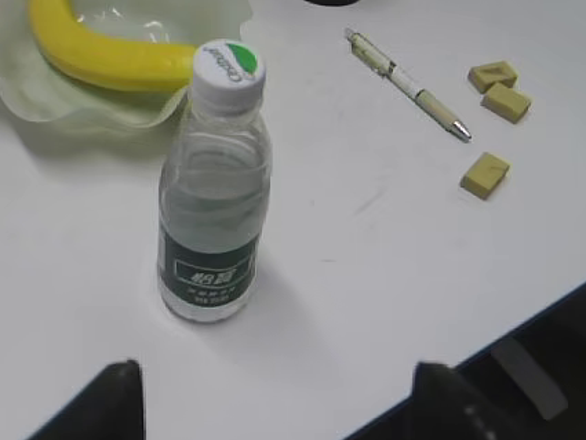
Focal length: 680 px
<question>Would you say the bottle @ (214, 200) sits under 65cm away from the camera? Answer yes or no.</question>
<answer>Yes</answer>
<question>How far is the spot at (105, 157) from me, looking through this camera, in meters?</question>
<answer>0.461m from the camera.</answer>
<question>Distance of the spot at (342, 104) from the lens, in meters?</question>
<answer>0.524m or so.</answer>
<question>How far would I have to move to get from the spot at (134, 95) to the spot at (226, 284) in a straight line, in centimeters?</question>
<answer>I get 20.3cm.</answer>
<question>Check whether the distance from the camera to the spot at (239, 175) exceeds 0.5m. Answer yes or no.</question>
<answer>No</answer>
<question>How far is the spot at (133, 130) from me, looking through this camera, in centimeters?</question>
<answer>45.3cm, roughly.</answer>
